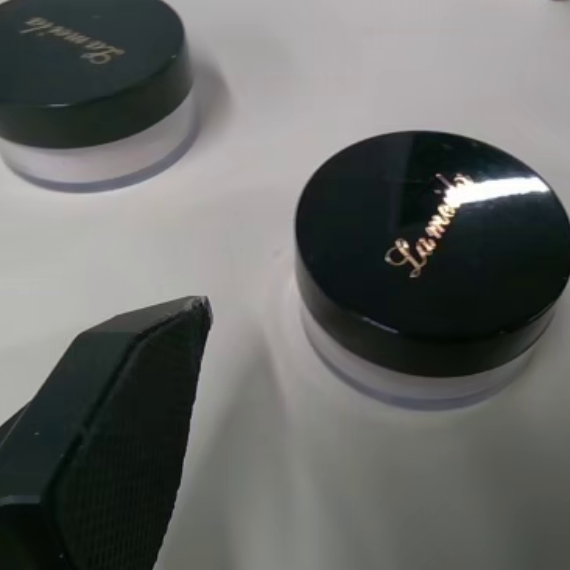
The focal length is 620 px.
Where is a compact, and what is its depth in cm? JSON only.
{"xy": [436, 240], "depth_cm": 10.6}
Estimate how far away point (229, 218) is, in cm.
14.8
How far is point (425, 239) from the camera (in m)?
0.11
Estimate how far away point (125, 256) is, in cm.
14.0
